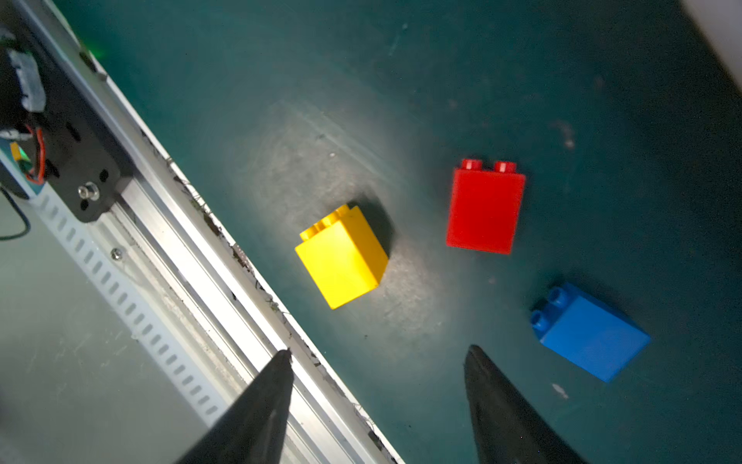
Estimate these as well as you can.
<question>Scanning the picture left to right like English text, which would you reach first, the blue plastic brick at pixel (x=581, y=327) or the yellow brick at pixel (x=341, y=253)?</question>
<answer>The yellow brick</answer>
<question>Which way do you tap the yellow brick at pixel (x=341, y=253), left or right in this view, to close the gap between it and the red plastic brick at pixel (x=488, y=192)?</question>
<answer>Right</answer>
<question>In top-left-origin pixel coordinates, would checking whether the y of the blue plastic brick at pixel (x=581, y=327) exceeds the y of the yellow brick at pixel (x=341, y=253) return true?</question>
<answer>Yes</answer>
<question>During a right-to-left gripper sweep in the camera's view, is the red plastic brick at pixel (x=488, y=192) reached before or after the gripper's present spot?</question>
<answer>Before</answer>
